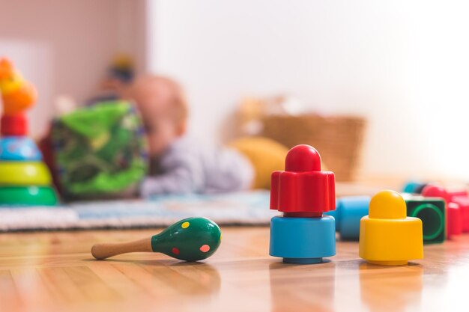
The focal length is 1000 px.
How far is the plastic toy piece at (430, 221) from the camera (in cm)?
101.5
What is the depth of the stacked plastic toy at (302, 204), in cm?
87.0
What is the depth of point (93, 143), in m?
1.631
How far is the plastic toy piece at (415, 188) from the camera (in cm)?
119.7
